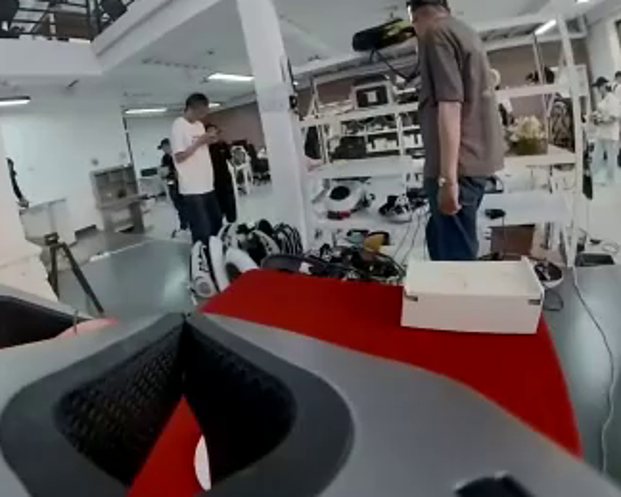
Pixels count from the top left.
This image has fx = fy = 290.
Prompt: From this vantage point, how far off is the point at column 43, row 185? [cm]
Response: The camera is 293.7 cm from the point at column 43, row 185.

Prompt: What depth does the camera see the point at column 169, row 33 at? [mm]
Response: Approximately 2162 mm.

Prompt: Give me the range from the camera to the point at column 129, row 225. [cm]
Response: 435.5 cm from the camera.

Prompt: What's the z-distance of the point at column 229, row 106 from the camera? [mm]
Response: 5451 mm.

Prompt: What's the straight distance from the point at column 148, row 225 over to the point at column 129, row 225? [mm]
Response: I'd say 412 mm.

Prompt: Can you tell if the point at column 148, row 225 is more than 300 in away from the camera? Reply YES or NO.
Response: NO

